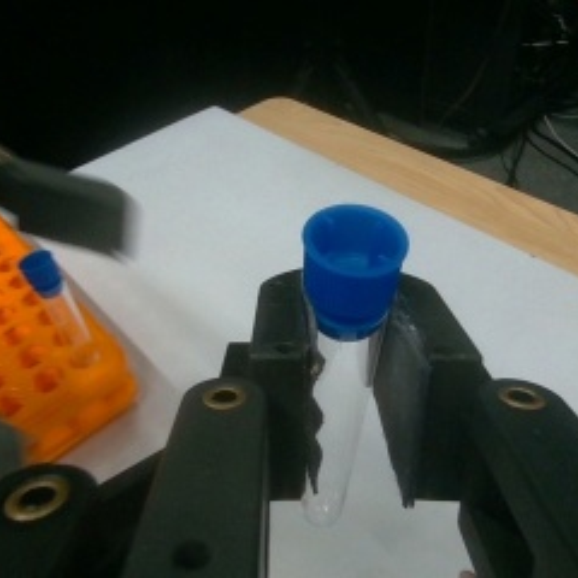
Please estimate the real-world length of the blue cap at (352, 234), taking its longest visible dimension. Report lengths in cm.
1.9 cm.
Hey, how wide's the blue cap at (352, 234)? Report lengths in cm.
1.2 cm.
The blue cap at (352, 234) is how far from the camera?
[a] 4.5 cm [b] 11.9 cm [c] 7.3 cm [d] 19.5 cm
c
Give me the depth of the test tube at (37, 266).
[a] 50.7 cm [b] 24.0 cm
b
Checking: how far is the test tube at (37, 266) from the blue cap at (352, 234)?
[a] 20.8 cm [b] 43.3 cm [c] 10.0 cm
a
